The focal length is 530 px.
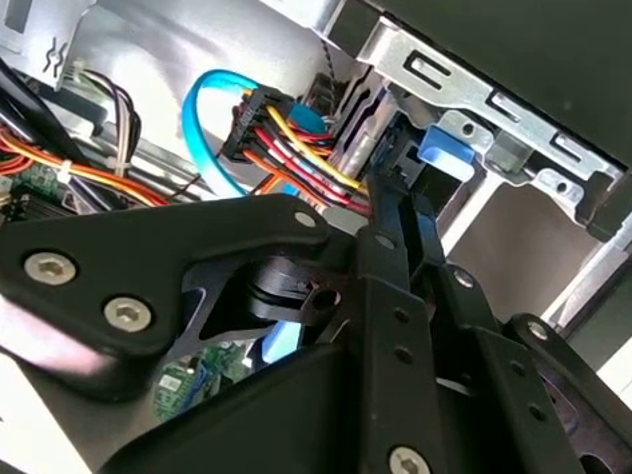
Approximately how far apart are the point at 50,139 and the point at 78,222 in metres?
0.16

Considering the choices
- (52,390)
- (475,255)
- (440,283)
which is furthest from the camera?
(475,255)

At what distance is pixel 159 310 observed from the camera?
7.6 centimetres

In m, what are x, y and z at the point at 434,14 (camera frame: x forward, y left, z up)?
(0.124, -0.028, 0.053)

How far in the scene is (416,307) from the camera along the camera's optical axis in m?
0.10

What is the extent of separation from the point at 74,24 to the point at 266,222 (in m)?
0.18

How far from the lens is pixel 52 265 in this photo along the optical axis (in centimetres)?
7.5

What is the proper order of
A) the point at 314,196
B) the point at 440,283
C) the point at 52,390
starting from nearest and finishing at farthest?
the point at 52,390 → the point at 440,283 → the point at 314,196

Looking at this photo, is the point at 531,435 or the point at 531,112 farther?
the point at 531,112

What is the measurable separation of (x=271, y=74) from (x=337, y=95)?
55 mm

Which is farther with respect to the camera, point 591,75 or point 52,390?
point 591,75

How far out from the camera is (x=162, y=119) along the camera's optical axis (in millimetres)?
315

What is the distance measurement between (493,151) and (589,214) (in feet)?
0.11

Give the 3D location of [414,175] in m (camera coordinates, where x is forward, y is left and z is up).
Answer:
(0.165, -0.031, 0.019)

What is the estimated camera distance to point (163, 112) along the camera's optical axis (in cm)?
31.3

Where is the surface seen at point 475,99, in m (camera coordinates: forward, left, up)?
(0.136, -0.042, 0.036)

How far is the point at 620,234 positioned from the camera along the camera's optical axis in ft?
0.51

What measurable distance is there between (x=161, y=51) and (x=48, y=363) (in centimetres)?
26.0

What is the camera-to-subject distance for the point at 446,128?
150 mm

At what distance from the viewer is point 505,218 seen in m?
0.26

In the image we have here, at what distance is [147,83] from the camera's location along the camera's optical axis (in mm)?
305

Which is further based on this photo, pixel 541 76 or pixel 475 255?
pixel 475 255

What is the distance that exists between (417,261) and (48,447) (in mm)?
88
